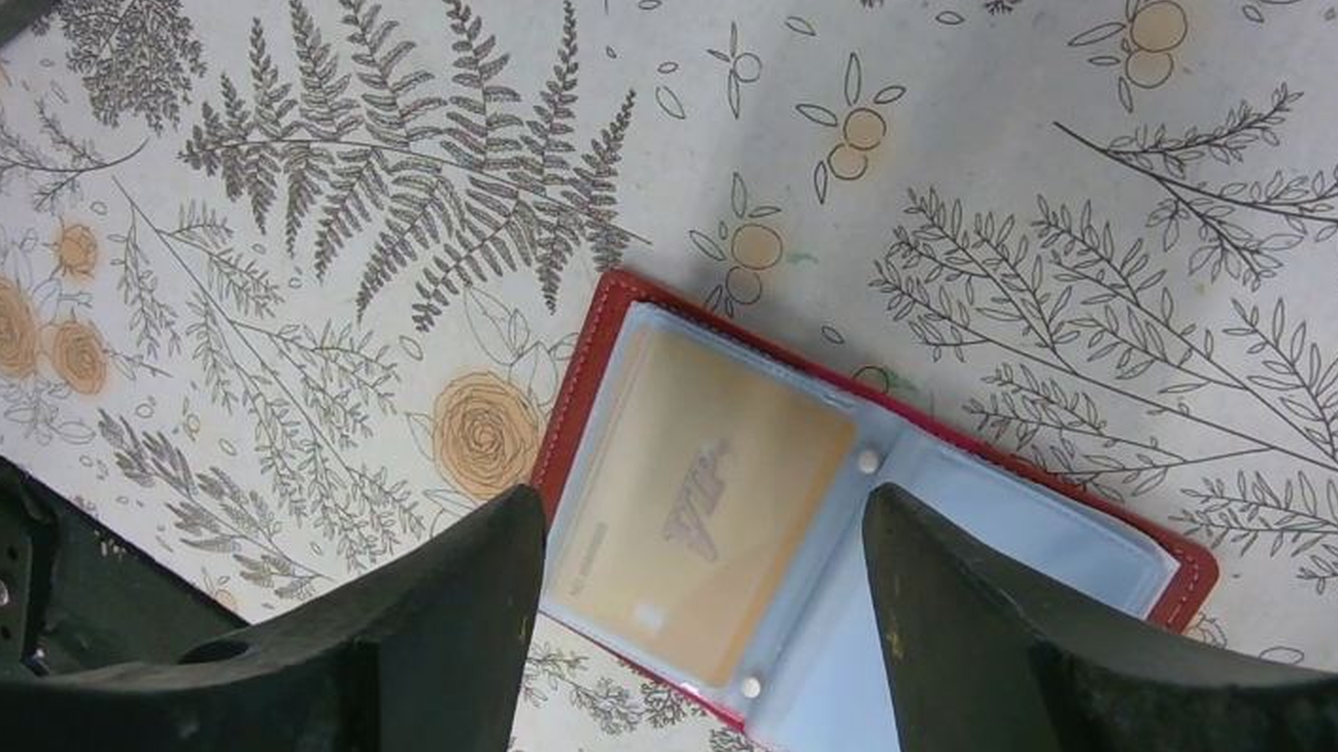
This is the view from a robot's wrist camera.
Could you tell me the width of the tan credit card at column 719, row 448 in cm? 5.8 cm
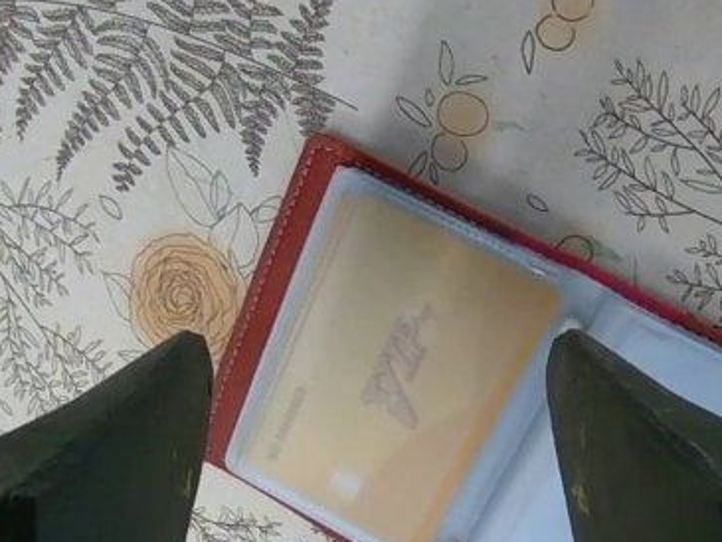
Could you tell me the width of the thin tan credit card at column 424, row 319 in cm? 5.7 cm
